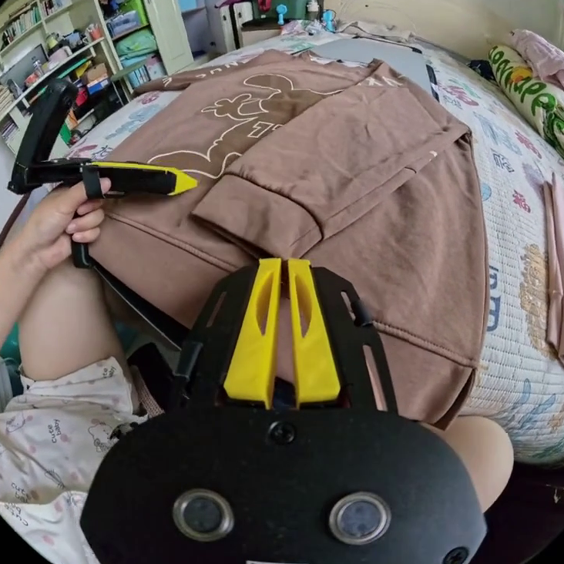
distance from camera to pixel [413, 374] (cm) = 20.7
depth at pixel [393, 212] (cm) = 27.8
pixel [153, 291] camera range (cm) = 26.2
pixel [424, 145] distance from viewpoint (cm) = 30.9
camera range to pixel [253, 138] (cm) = 37.0
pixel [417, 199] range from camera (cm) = 27.9
